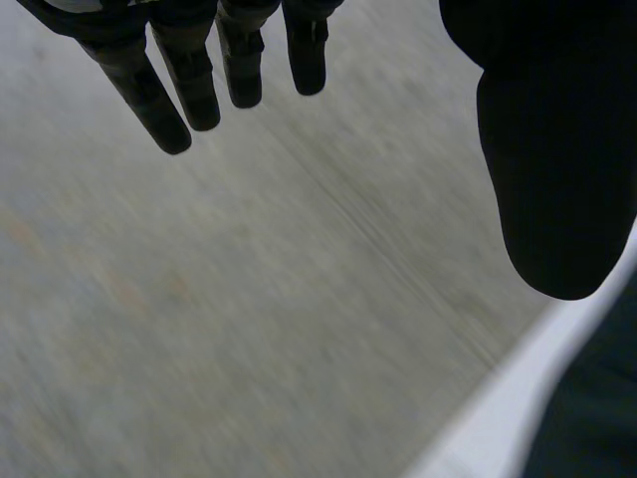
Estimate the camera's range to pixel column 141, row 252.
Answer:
548 millimeters
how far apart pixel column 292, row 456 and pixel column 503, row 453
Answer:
264 millimeters
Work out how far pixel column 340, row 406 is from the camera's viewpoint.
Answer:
538 millimeters
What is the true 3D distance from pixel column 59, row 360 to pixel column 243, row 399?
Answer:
255 millimeters
